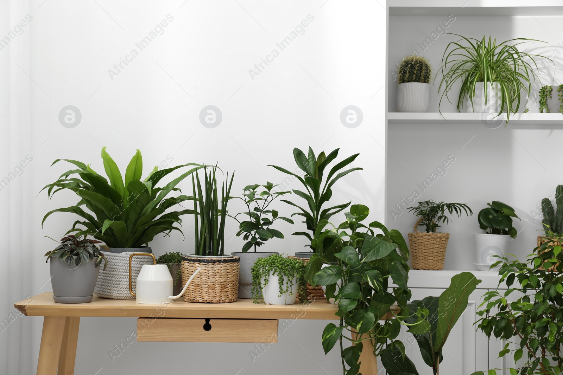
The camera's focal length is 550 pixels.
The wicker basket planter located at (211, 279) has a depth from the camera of 5.0 feet.
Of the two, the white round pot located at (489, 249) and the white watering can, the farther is the white round pot.
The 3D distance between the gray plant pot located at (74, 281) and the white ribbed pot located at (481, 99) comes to 5.2 feet.
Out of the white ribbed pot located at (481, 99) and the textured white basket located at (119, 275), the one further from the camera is the white ribbed pot.
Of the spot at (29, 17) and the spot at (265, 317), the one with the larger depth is the spot at (29, 17).
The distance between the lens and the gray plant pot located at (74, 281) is 4.9 feet.
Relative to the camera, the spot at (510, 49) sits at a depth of 7.2 feet.
